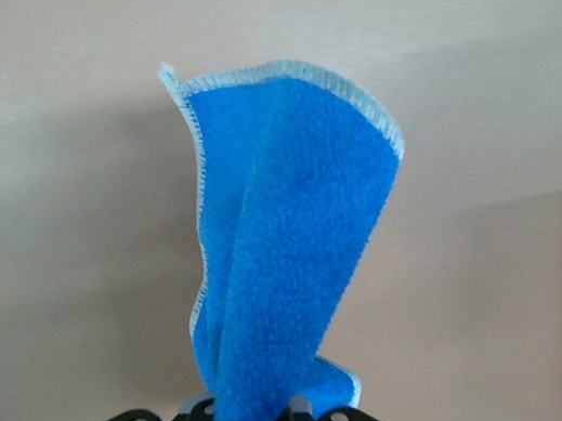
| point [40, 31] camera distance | 28.0 cm |
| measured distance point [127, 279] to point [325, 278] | 26.9 cm |
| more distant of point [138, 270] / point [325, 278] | point [138, 270] |
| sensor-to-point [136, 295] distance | 33.5 cm |
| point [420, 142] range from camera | 31.1 cm |
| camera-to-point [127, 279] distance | 33.1 cm |
